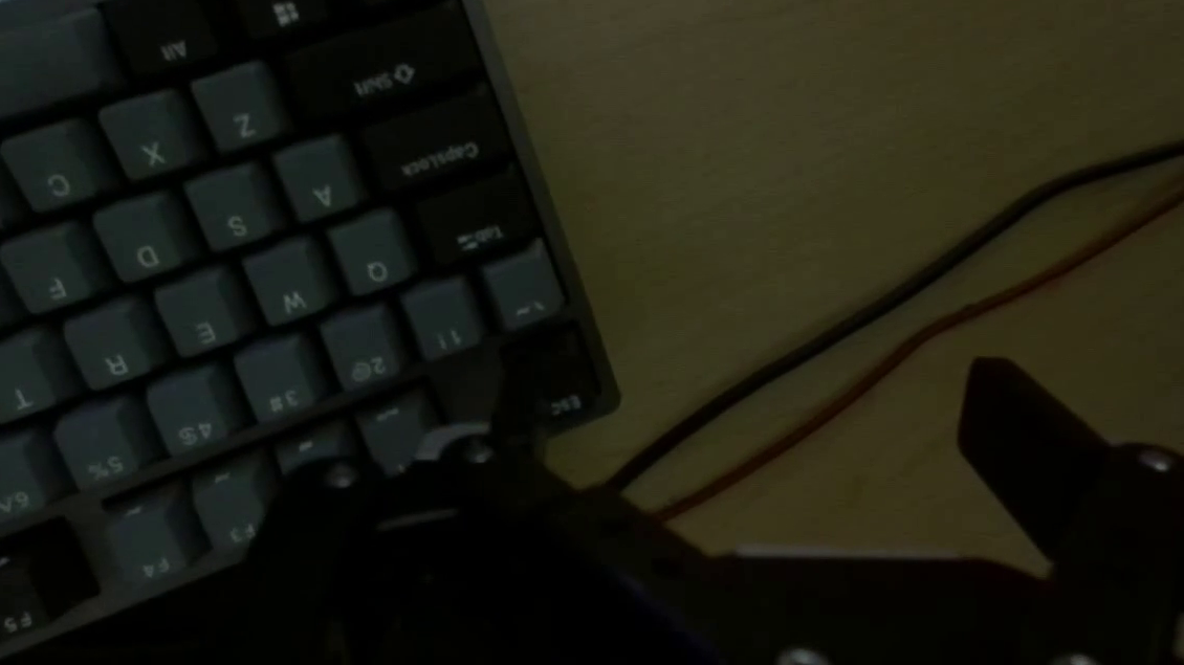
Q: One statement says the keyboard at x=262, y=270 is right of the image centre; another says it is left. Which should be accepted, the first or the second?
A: the second
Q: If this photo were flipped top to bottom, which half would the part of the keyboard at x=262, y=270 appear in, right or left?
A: left
